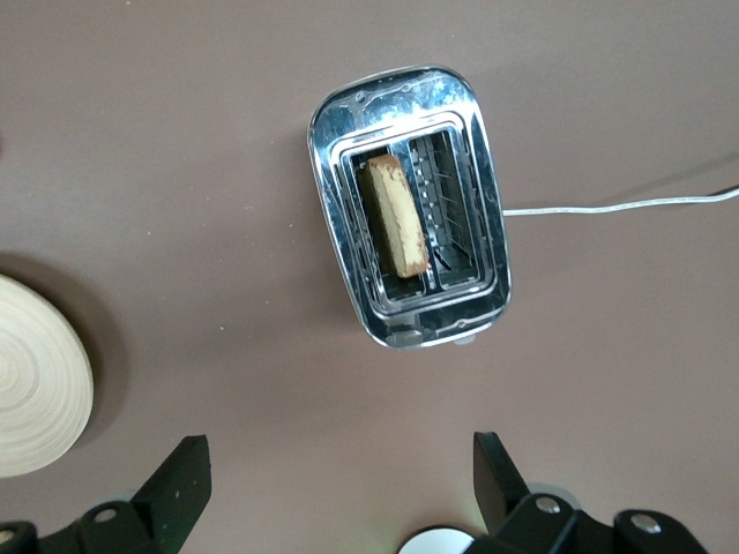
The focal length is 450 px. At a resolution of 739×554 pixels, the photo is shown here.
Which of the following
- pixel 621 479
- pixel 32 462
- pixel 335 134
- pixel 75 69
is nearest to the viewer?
pixel 335 134

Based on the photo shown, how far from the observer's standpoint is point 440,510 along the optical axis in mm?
712

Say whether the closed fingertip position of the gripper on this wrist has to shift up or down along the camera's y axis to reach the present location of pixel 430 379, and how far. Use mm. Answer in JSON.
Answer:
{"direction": "down", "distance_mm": 85}

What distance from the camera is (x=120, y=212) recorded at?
561 mm

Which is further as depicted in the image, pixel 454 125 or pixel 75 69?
pixel 75 69

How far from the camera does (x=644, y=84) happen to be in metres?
0.55

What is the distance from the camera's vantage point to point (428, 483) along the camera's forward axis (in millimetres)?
696

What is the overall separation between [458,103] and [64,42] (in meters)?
0.46

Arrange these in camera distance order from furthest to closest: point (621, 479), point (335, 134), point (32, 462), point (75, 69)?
1. point (621, 479)
2. point (32, 462)
3. point (75, 69)
4. point (335, 134)

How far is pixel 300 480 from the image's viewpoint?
68.3 centimetres

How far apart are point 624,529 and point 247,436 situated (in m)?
0.64

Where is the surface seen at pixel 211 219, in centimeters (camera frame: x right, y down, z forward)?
(-20.5, -7.5, 56.9)

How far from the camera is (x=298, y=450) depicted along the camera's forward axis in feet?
2.19

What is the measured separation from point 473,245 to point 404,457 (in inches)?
15.96

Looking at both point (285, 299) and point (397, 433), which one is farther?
point (397, 433)

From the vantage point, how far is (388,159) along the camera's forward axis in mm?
373

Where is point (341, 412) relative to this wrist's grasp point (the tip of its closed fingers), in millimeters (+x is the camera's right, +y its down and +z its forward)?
(-35, 136, 490)

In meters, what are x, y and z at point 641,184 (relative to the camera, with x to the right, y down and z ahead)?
(0.354, -0.125, 0.583)

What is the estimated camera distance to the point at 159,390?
631 millimetres

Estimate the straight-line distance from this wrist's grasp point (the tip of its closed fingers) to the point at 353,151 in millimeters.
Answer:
275

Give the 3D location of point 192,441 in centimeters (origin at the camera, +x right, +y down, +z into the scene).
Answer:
(-6.1, 5.5, 15.0)

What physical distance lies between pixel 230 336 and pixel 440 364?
0.975 ft

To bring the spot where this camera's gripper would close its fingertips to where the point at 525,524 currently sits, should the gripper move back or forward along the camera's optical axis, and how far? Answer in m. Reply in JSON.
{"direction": "back", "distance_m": 0.067}

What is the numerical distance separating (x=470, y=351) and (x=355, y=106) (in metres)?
0.40

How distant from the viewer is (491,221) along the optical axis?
40.8 centimetres

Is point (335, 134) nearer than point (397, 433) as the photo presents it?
Yes

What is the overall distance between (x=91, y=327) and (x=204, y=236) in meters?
0.21
